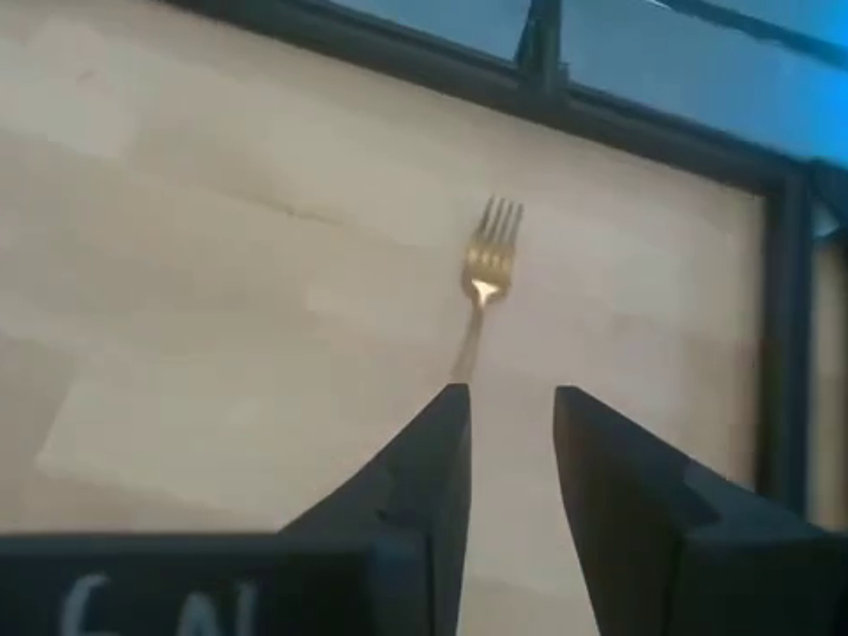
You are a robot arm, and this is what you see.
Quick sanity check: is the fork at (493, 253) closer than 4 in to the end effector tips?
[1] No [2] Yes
[1]
